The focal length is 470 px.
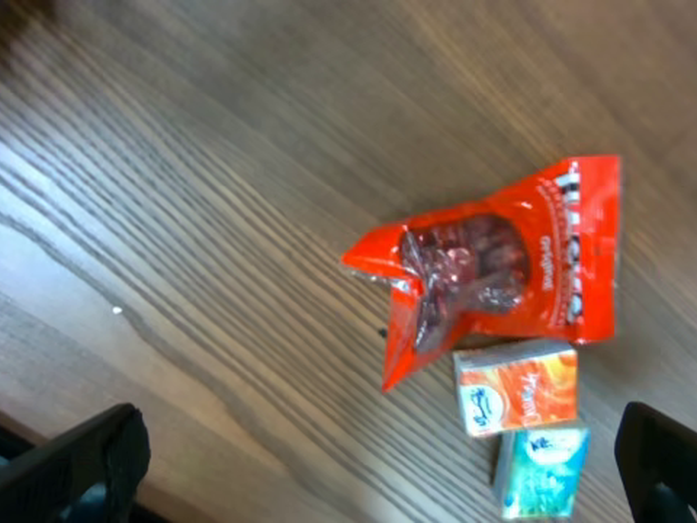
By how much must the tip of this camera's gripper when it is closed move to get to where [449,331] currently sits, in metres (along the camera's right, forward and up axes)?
(0.050, 0.160, -0.005)

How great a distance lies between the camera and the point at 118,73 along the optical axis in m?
0.263

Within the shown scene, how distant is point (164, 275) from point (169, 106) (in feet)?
0.324

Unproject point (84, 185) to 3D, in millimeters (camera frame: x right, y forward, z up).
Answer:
(-151, 280, 44)

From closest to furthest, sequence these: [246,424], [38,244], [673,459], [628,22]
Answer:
[673,459] → [628,22] → [38,244] → [246,424]

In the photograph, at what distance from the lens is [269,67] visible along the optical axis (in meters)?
0.260

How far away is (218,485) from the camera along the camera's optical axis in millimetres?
340

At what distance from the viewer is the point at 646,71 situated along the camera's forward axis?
25.6cm

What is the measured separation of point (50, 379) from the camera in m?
0.317

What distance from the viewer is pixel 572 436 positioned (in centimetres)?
29.4

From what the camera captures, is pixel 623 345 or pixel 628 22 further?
pixel 623 345

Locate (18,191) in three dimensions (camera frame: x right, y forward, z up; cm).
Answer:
(-18.9, 28.2, 4.0)

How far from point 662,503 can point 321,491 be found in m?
0.300

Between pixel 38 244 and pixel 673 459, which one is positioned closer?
pixel 673 459

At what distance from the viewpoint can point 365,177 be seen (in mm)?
276

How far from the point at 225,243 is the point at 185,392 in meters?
0.108

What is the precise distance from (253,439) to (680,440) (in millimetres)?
298

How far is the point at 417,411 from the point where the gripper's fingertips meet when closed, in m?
0.240

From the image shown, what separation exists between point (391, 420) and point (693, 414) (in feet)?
0.718

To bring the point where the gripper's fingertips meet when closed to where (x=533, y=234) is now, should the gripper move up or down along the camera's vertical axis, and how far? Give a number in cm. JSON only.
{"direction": "up", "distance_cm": 4.8}

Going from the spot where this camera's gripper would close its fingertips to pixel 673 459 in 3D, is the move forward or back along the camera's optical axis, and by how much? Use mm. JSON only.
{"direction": "back", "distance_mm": 22}

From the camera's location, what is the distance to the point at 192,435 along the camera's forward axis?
32.8 centimetres

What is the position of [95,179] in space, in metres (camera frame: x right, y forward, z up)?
(-0.144, 0.279, 0.047)

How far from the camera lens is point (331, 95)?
0.264 meters

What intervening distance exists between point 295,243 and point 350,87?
95 millimetres

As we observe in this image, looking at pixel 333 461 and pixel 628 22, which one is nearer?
pixel 628 22

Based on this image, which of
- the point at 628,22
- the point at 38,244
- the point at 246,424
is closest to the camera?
the point at 628,22
